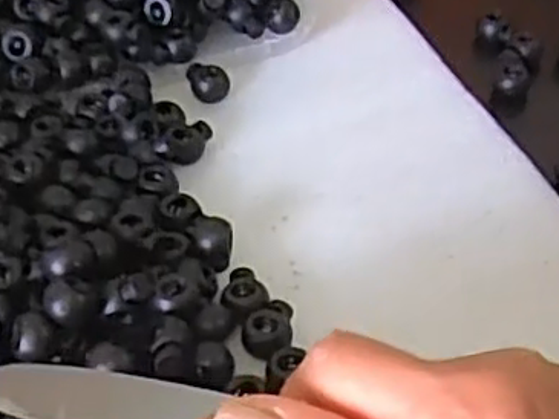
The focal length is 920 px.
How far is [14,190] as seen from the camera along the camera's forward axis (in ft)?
1.22

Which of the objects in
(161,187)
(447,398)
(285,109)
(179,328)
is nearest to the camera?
(447,398)

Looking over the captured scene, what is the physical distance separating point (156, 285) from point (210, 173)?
0.273ft

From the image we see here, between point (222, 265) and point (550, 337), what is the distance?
12.5cm

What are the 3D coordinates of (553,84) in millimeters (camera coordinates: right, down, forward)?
(138, -63, 459)

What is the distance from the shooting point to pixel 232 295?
13.29 inches

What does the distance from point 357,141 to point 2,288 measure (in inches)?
6.53

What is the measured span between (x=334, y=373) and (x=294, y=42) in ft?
0.81

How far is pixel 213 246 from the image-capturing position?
0.35 metres

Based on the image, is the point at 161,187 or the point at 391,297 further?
the point at 161,187

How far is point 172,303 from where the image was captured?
326 millimetres

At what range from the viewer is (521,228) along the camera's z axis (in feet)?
1.20

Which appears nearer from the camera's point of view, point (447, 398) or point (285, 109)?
point (447, 398)

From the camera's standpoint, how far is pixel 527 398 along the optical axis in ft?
0.73

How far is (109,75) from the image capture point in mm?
431

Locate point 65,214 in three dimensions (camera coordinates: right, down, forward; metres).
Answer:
(-0.083, 0.002, 0.362)

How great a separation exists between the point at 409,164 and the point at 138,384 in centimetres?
19.7

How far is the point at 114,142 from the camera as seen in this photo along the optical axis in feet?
1.31

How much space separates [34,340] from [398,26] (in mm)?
253

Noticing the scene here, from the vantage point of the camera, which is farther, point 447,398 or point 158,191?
point 158,191

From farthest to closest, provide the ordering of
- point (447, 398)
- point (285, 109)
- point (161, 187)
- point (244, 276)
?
point (285, 109) > point (161, 187) > point (244, 276) > point (447, 398)

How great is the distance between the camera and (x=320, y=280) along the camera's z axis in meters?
0.36

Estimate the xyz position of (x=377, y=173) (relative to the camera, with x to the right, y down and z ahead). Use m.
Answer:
(0.042, -0.016, 0.396)
